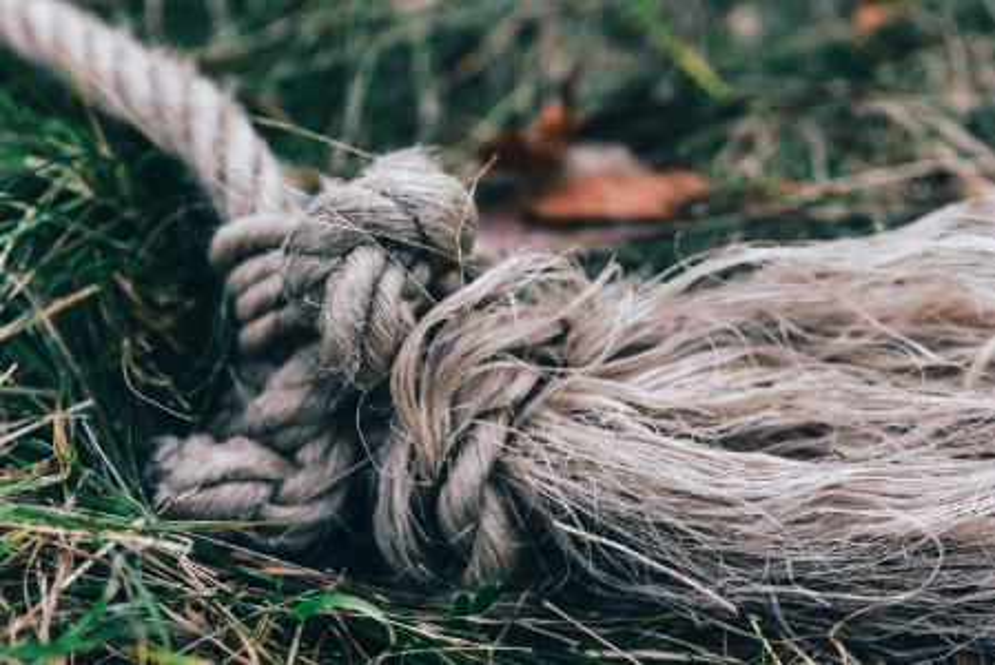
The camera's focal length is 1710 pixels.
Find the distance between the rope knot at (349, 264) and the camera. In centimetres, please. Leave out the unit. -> 45.6
